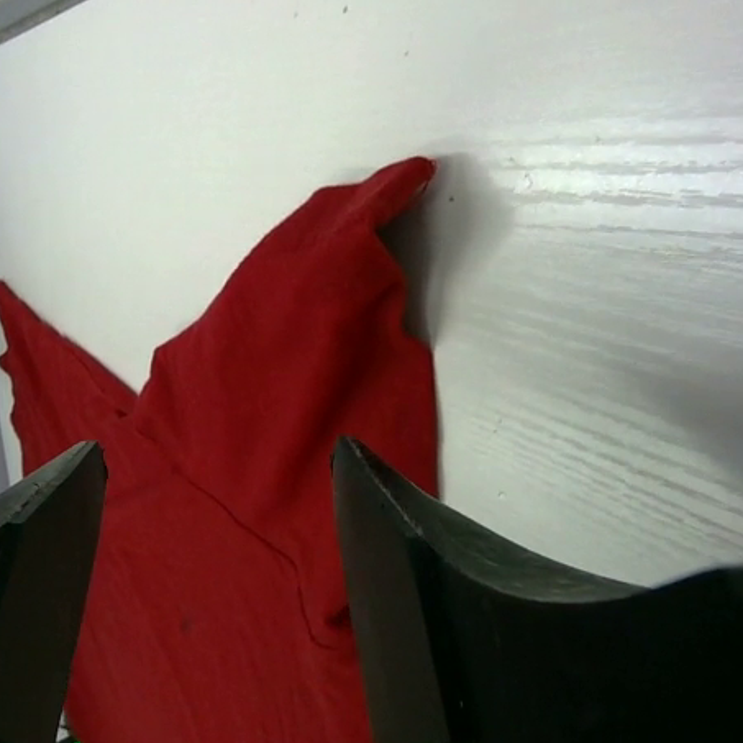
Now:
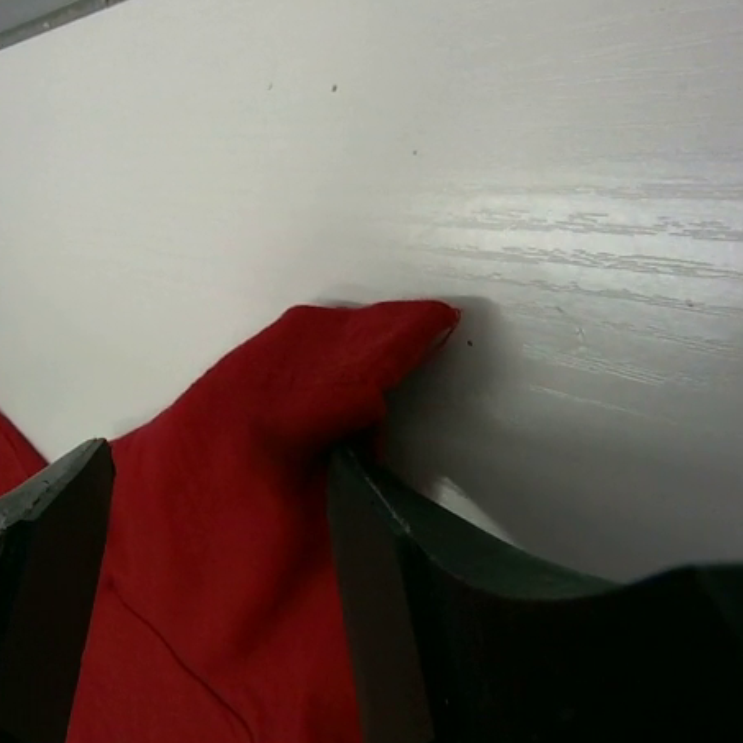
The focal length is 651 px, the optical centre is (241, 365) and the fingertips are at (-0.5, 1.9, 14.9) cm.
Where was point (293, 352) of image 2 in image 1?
[317, 220]
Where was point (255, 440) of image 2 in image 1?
[289, 294]
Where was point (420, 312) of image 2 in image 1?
[410, 170]
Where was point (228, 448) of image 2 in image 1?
[269, 306]
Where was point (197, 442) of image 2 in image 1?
[245, 312]
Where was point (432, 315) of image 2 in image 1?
[418, 171]
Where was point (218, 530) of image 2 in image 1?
[264, 382]
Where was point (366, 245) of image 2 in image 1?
[372, 132]
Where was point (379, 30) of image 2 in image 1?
out of view
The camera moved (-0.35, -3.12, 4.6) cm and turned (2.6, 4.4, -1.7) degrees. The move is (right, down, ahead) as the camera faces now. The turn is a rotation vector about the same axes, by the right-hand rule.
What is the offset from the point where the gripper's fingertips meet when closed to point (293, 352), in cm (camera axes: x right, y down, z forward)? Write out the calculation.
Same point in image 1: (317, 220)
Lens distortion: small
Without the rotation = (317, 220) rotated by (-2.6, -4.4, 1.7) degrees = (270, 253)
Parallax in y = 253 - 352 = -99 px
Pixels from centre = 253 - 365 = -112 px
Depth = (focal length * move down - pixels from centre * move ahead) / parallax = (651 * (-3.12) - (-112) * 4.6) / (-99) = (-2031.12 - (-515.2)) / (-99) = -1515.92 / (-99) = 15.3 cm
Right of the camera = (x - centre x) * depth / focal length = (293 - 241) * 15.3 / 651 = 1.2 cm
Down from the camera = (y - centre y) * depth / focal length = (352 - 365) * 15.3 / 651 = -0.3 cm
Offset = (right, down, depth) - fingertips = (1.2, -0.3, 15.3) - (-0.5, 1.9, 14.9) = (1.7, -2.2, 0.4) cm
Between the fingers? no
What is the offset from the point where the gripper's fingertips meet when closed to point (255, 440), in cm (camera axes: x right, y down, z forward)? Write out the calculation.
Same point in image 1: (289, 294)
Lens distortion: small
Without the rotation = (289, 294) rotated by (-2.6, -4.4, 1.7) degrees = (240, 325)
Parallax in y = 325 - 440 = -115 px
Pixels from centre = 325 - 365 = -40 px
Depth = (focal length * move down - pixels from centre * move ahead) / parallax = (651 * (-3.12) - (-40) * 4.6) / (-115) = (-2031.12 - (-184)) / (-115) = -1847.12 / (-115) = 16.1 cm
Right of the camera = (x - centre x) * depth / focal length = (255 - 241) * 16.1 / 651 = 0.3 cm
Down from the camera = (y - centre y) * depth / focal length = (440 - 365) * 16.1 / 651 = 1.9 cm
Offset = (right, down, depth) - fingertips = (0.3, 1.9, 16.1) - (-0.5, 1.9, 14.9) = (0.8, 0.0, 1.2) cm
Between the fingers? maybe
